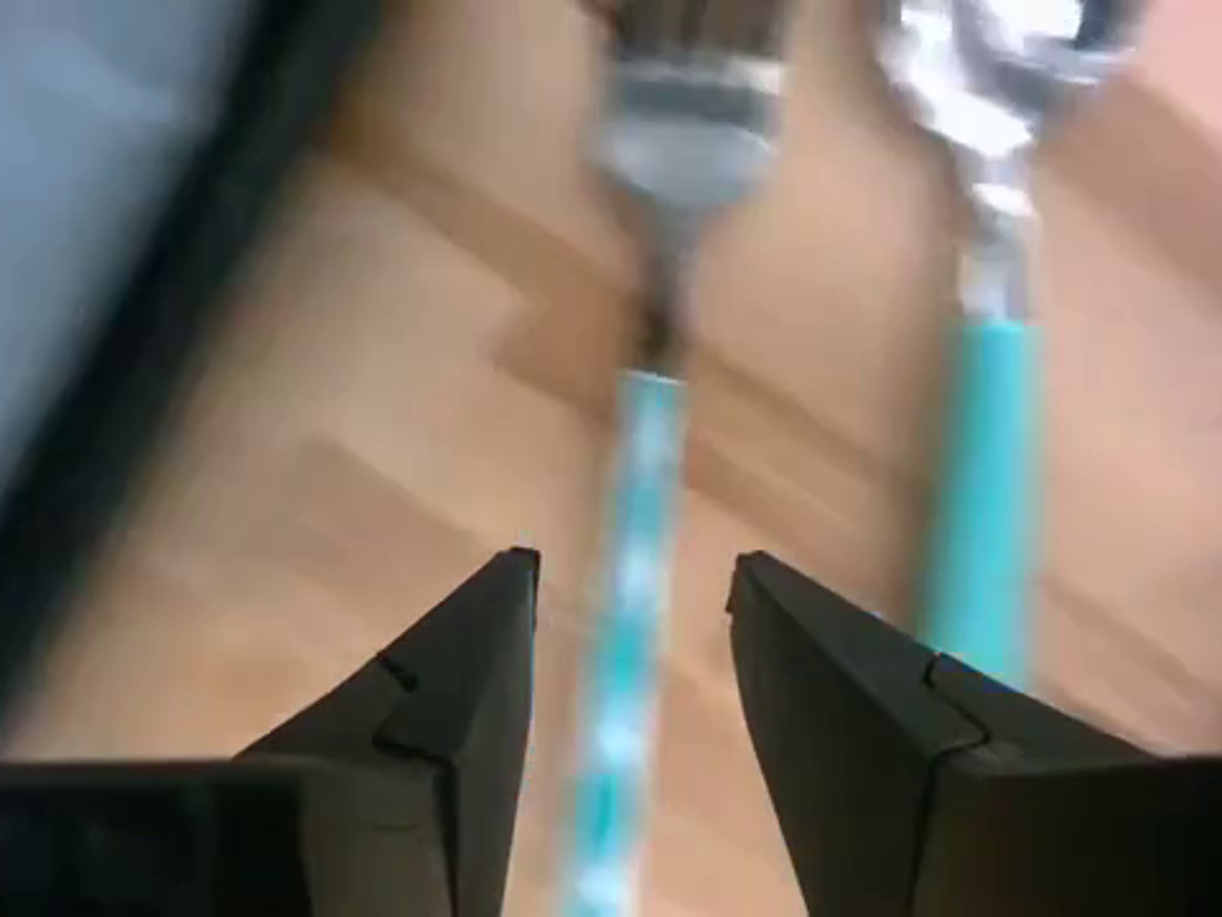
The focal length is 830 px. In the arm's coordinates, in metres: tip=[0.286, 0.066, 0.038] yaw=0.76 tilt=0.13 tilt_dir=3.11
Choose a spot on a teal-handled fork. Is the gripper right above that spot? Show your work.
Teal-handled fork: at (637, 485)
Where the gripper would land: (654, 476)
Offset right in the image: about -0.003 m
Offset up in the image: about -0.002 m
Image right, in the arm's axes = (cos(yaw), sin(yaw)) = (cos(0.76), sin(0.76)) = (0.725, 0.689)
Image up, in the arm's axes = (-sin(yaw), cos(yaw)) = (-0.689, 0.725)
Move = offset right * image right + offset up * image up = -0.003 * (0.725, 0.689) + (-0.002) * (-0.689, 0.725) = (-0.001, -0.004) m
Target = tip + move = (0.286, 0.066) + (-0.001, -0.004) = (0.285, 0.062) m
Distance to move = sqrt((-0.001)^2 + (-0.004)^2) = 0.004 m
Lined up (within 0.02 m)? 0.004 < 0.02, so yes
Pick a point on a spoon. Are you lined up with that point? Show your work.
Spoon: at (983, 255)
Where the gripper would land: (654, 476)
Offset right in the image: about 0.062 m
Offset up in the image: about 0.043 m
Image right, in the arm's axes = (cos(yaw), sin(yaw)) = (cos(0.76), sin(0.76)) = (0.725, 0.689)
Image up, in the arm's axes = (-sin(yaw), cos(yaw)) = (-0.689, 0.725)
Move = offset right * image right + offset up * image up = 0.062 * (0.725, 0.689) + 0.043 * (-0.689, 0.725) = (0.015, 0.074) m
Target = tip + move = (0.286, 0.066) + (0.015, 0.074) = (0.301, 0.140) m
Distance to move = sqrt(0.015^2 + 0.074^2) = 0.076 m
Lined up (within 0.02 m)? 0.076 >= 0.02, so no
